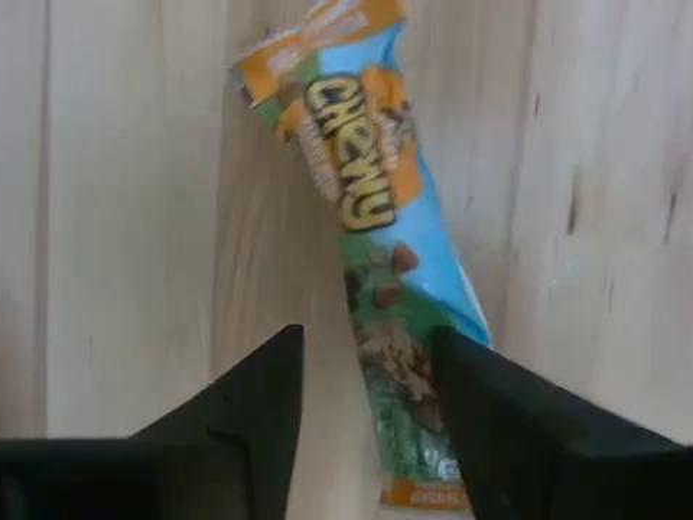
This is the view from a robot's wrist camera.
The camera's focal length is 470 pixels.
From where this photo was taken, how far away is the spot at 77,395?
about 12.5cm
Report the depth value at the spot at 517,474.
about 7.0cm
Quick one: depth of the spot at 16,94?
about 11.6cm
